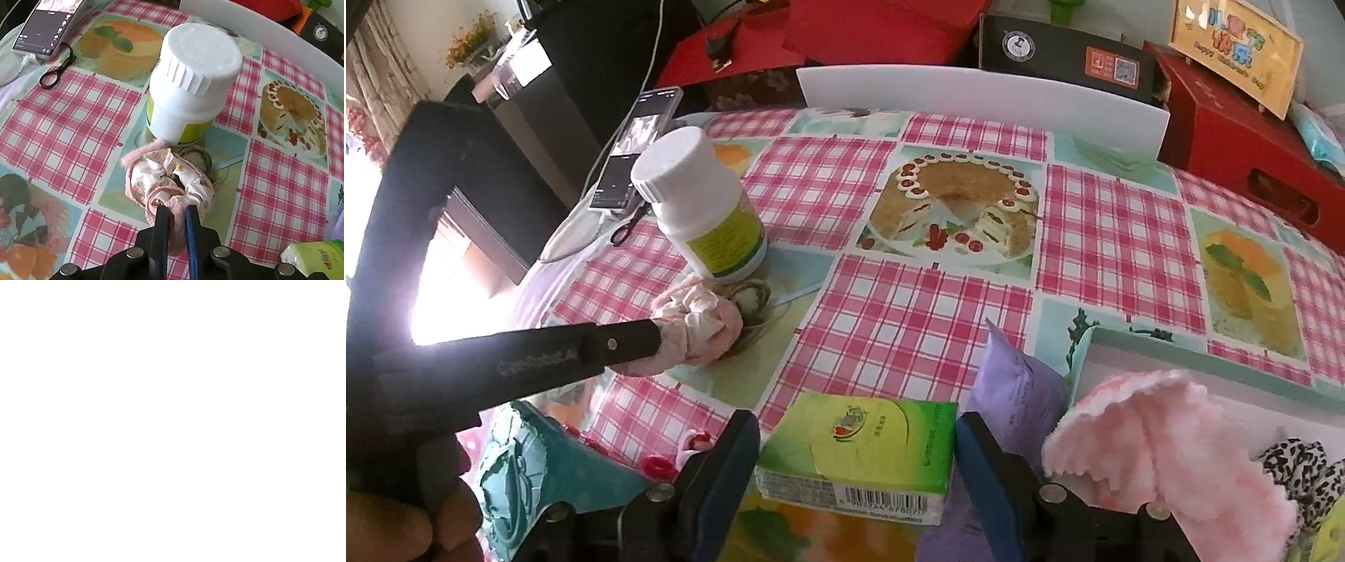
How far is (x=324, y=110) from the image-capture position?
0.260 metres

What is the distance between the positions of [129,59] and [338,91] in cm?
39.5

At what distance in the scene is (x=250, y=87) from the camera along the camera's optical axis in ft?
0.813

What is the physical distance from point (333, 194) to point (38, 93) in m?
0.368

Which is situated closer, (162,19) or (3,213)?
(3,213)

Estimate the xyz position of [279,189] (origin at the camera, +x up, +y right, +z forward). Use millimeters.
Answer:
(-50, 112, 196)

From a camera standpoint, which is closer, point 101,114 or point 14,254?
point 14,254

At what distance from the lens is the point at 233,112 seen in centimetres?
22.7

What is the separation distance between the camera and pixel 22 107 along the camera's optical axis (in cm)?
18.3

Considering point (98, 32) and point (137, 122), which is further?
point (98, 32)

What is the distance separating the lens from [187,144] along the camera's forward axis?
18.8cm

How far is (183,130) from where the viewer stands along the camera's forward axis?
0.525ft

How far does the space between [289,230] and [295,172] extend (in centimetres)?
6.6

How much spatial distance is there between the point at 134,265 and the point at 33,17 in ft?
1.046

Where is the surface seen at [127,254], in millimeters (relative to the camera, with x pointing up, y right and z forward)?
(-42, -17, 70)

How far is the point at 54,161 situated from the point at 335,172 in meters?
0.325

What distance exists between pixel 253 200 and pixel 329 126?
0.187 m

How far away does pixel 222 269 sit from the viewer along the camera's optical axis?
6.7cm

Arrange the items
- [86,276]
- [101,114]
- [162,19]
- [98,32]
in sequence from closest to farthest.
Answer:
[86,276] → [101,114] → [98,32] → [162,19]

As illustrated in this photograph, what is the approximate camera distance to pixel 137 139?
0.195 metres

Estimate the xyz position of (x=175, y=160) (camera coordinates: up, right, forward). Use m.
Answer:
(-0.016, 0.003, 0.165)

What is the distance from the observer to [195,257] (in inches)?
2.83

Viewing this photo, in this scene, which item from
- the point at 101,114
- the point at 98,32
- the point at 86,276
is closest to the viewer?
the point at 86,276
